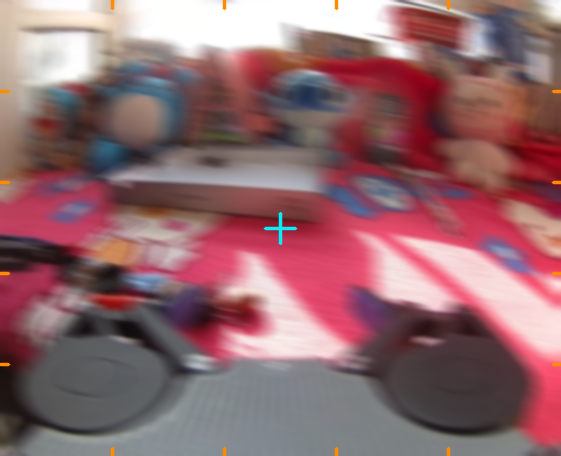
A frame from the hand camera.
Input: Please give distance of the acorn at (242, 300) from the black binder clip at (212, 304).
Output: ~2.1 centimetres
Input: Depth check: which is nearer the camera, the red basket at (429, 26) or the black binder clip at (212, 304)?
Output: the black binder clip
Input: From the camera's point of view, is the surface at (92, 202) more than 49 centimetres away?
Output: no
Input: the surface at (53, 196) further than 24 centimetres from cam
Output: yes
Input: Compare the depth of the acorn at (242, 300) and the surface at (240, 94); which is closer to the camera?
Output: the acorn at (242, 300)
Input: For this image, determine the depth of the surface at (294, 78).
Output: ~43.4 centimetres
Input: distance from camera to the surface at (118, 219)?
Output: ~28.7 centimetres
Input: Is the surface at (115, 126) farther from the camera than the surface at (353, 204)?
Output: yes
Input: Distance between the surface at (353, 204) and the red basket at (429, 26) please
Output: ~53.4 centimetres
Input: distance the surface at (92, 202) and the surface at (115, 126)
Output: ~23.0 centimetres
